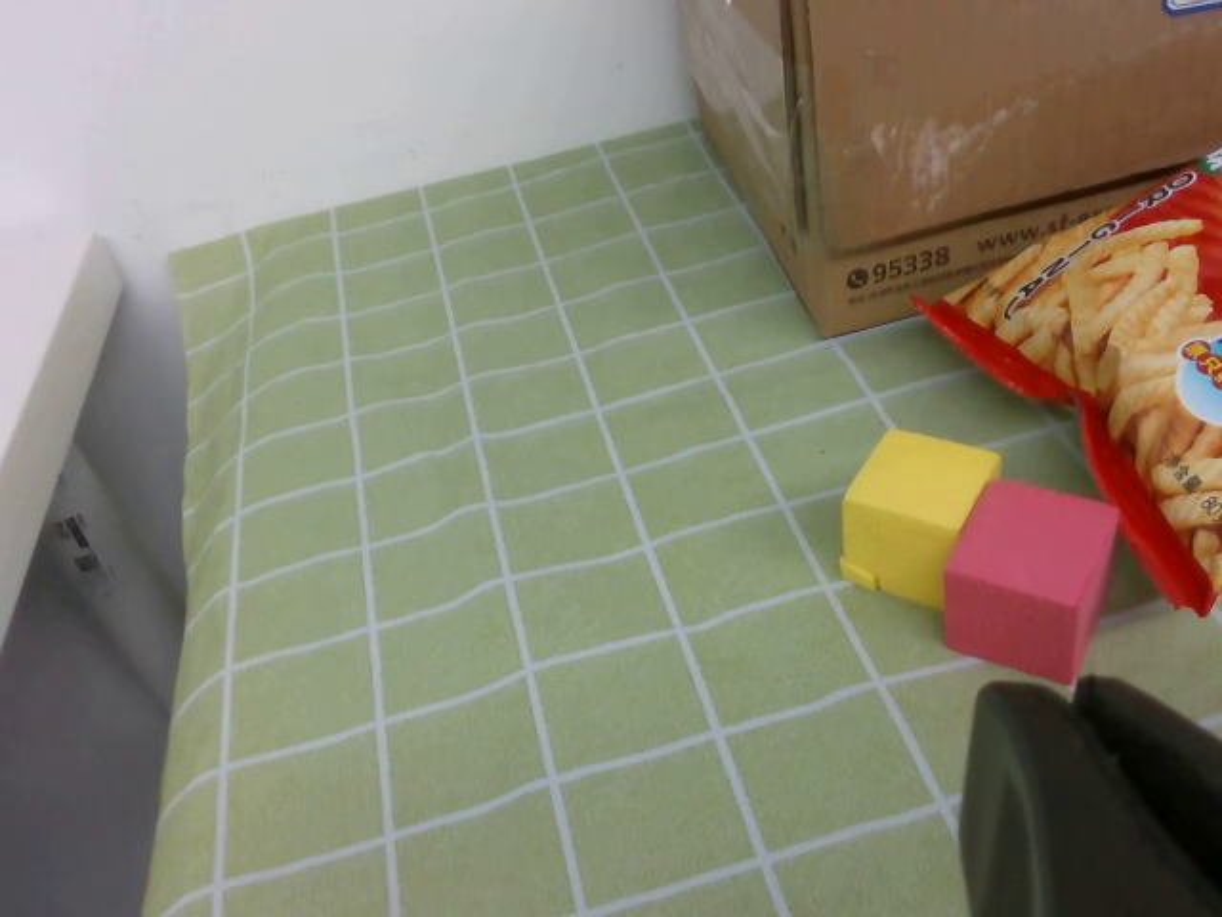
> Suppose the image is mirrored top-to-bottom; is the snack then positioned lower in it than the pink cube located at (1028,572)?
yes
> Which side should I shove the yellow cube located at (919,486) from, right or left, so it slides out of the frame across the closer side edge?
left
